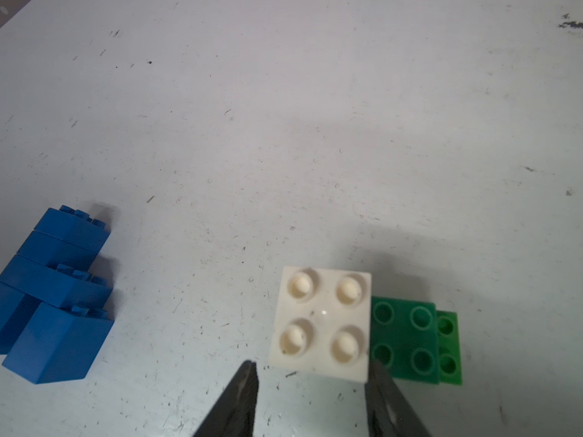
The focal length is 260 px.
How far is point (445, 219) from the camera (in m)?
0.193
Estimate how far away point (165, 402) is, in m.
0.170
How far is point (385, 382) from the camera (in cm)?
8.1
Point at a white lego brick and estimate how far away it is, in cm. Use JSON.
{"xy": [324, 301], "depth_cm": 8.7}
